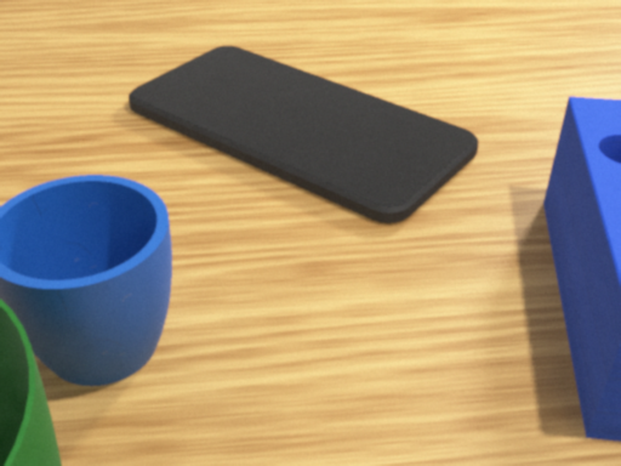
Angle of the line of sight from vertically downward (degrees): 51 deg
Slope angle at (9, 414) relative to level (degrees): 85 deg
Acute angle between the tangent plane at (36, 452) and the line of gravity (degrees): 0 deg
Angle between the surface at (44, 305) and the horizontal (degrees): 89 deg
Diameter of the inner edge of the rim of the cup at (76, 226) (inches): 2 in
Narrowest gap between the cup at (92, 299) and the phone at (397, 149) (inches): 3 in
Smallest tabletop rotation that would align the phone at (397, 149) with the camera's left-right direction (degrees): 37 deg
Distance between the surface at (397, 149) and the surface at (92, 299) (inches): 7 in
